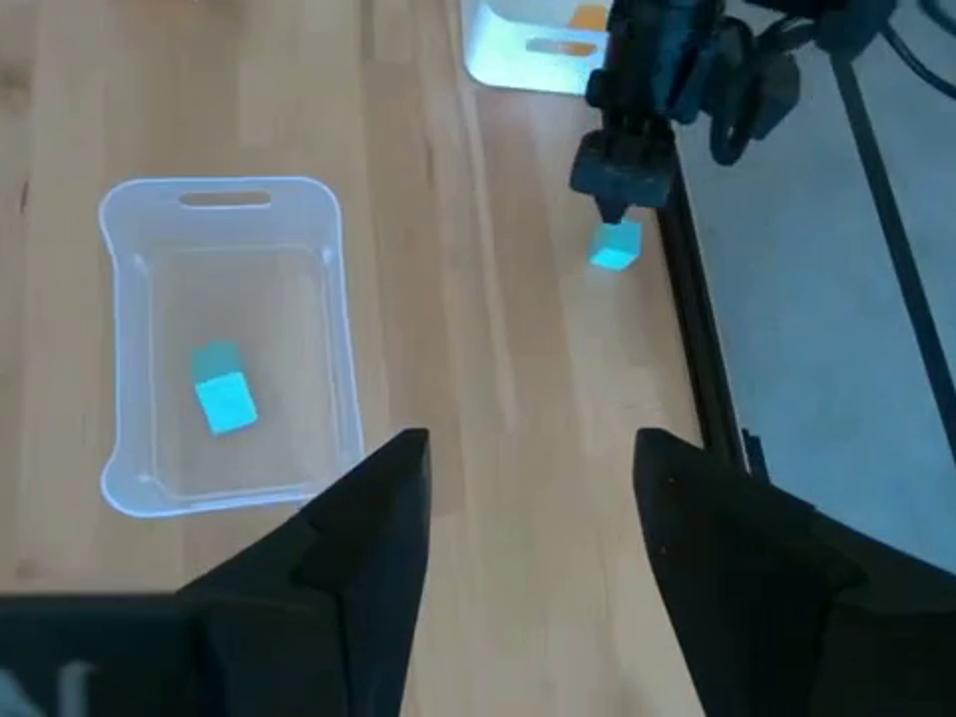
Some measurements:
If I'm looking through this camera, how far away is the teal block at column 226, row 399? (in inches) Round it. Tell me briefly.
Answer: 16 in, roughly.
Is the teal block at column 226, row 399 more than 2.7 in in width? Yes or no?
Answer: no
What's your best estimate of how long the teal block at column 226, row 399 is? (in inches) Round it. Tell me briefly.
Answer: 2 in end to end.
